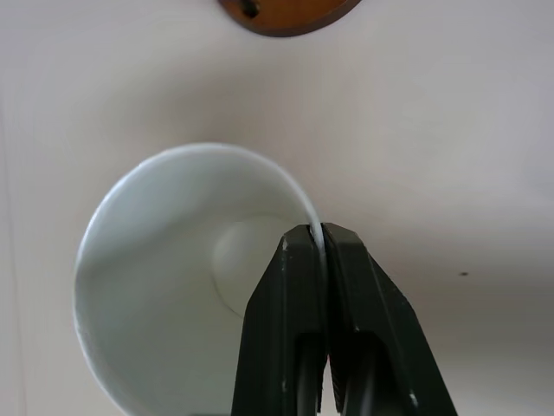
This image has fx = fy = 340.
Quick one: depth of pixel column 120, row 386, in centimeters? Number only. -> 8.5
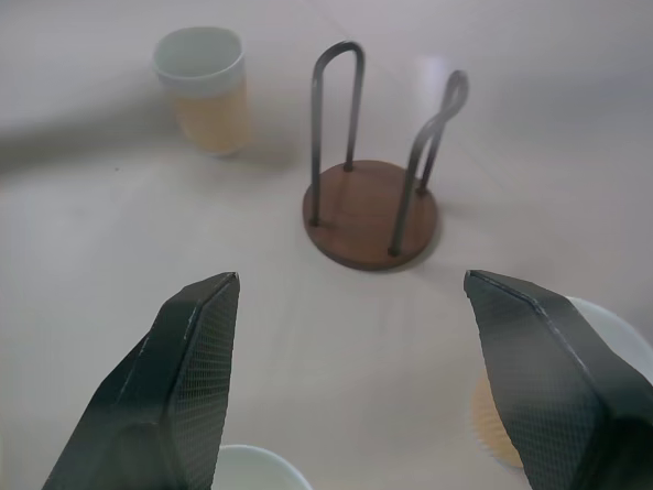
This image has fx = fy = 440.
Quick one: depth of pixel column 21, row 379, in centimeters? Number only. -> 27.4
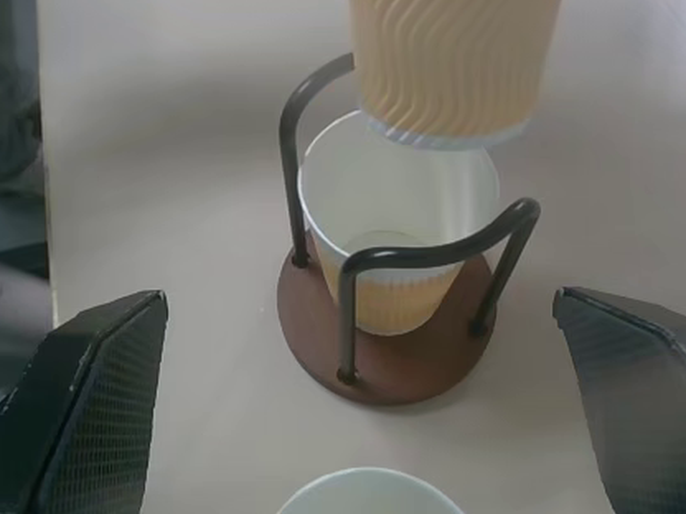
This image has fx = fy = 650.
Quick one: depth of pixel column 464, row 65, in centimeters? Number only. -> 17.3
